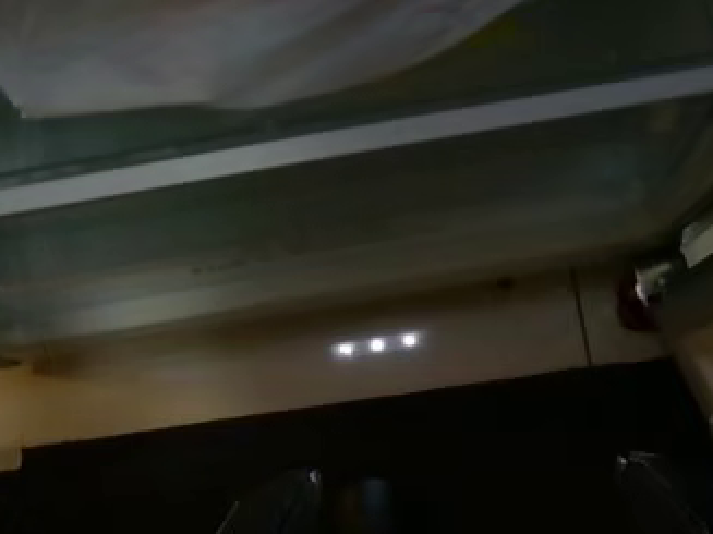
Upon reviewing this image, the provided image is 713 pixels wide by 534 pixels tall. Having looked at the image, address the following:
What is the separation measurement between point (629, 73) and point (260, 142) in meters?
0.142

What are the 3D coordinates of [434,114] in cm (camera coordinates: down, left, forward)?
(-5.7, -3.0, 33.5)

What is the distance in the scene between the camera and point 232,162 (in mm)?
335

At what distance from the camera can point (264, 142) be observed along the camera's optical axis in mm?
336

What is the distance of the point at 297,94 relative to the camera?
0.333m

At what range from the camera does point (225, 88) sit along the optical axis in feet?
1.079

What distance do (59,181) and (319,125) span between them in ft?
0.330

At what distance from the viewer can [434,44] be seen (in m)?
0.324

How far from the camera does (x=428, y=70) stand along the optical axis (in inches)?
13.30

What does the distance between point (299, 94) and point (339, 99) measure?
0.050ft

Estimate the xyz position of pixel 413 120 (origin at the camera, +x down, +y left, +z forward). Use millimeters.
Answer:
(-55, -22, 335)

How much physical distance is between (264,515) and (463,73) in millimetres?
269

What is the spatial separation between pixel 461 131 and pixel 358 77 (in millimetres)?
43

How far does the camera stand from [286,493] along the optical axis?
101mm

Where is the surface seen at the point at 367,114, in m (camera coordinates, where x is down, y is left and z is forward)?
(-0.057, -0.004, 0.337)

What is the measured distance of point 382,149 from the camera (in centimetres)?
33.4

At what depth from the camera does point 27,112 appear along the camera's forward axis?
1.083 ft

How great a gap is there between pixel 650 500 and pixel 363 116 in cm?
25.4
